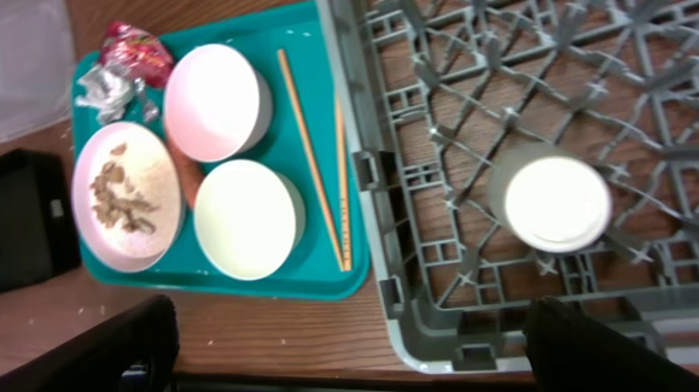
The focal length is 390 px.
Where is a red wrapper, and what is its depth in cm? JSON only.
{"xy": [135, 56], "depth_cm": 45.9}
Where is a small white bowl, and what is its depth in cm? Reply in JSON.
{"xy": [249, 209], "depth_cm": 40.5}
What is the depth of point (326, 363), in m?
0.416
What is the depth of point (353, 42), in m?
0.319
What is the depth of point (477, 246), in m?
0.332
